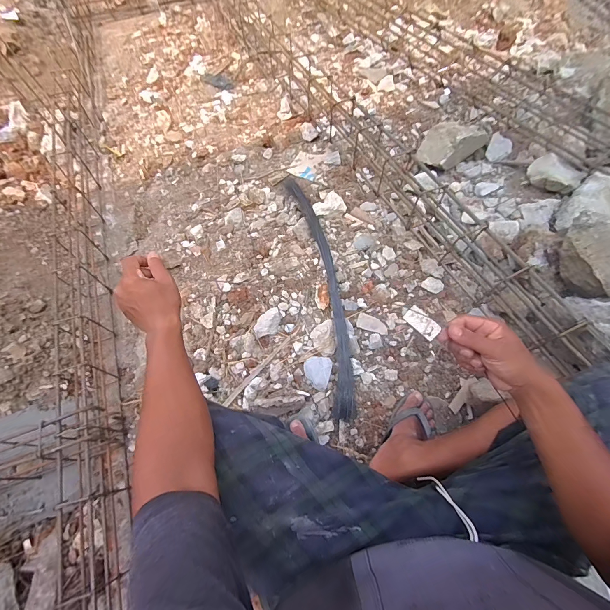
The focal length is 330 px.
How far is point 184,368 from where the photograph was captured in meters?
0.450

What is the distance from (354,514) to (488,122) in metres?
1.393

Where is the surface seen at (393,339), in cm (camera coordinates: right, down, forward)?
(23.8, 9.3, 87.4)

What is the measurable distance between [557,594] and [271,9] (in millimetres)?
2231

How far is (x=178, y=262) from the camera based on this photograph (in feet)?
3.498

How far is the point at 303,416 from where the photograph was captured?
810 millimetres

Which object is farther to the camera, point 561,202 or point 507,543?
point 561,202

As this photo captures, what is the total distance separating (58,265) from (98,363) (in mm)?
356

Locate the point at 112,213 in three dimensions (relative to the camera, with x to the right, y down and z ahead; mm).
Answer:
(-758, -358, 1282)

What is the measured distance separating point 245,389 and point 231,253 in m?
0.417

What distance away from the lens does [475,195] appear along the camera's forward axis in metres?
1.111

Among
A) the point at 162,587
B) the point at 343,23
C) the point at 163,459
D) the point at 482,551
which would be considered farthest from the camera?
the point at 343,23

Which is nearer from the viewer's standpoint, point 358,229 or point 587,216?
point 587,216

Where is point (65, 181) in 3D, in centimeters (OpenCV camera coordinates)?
(-90.9, -46.8, 123.8)

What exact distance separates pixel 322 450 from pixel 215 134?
4.244 feet

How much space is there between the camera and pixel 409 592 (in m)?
0.339

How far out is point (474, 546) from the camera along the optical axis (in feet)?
1.341

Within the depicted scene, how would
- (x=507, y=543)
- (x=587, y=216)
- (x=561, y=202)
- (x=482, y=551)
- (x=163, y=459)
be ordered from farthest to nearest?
(x=561, y=202)
(x=587, y=216)
(x=507, y=543)
(x=482, y=551)
(x=163, y=459)

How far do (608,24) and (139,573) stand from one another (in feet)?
8.427

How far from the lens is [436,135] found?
3.627 ft

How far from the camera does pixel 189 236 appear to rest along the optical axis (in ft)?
3.686

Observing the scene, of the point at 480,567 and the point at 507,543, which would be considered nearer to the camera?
the point at 480,567

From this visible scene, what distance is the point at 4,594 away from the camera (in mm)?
748
